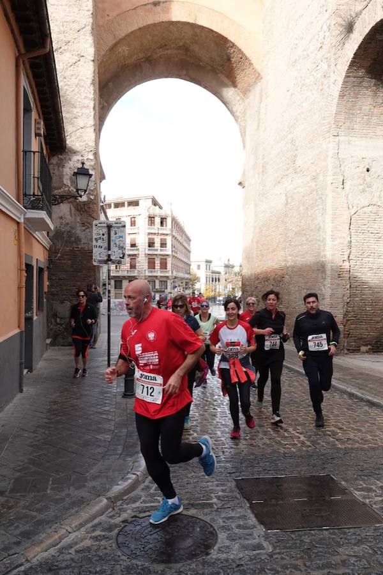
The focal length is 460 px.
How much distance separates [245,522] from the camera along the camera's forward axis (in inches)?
135

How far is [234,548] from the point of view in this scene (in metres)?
3.07

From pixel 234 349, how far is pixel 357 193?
878 cm

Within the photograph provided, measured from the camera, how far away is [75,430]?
5.54m

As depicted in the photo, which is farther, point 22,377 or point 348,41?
point 348,41

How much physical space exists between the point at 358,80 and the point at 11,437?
466 inches

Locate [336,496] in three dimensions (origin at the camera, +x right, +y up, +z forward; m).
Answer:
(1.22, -1.76, 3.87)

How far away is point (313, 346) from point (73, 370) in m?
5.75

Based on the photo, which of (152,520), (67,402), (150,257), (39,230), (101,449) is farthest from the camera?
(150,257)

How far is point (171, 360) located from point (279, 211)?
1393cm

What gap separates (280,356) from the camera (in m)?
6.32

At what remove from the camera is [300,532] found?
328 centimetres

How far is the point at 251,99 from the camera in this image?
20000mm

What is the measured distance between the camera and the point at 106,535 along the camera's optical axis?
3.25 metres

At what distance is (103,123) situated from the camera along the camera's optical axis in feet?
65.9

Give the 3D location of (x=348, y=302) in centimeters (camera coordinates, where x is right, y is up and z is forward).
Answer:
(433, -41, 1265)

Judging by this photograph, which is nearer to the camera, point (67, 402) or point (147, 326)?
point (147, 326)

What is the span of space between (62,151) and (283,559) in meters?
13.7

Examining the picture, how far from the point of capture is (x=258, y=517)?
3514 mm

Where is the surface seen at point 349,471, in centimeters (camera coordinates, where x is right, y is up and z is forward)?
(151, -177, 441)

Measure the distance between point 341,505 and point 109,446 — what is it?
2443 millimetres

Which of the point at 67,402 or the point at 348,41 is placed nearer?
the point at 67,402

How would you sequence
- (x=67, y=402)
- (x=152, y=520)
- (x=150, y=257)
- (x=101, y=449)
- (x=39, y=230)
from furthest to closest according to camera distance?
(x=150, y=257), (x=39, y=230), (x=67, y=402), (x=101, y=449), (x=152, y=520)
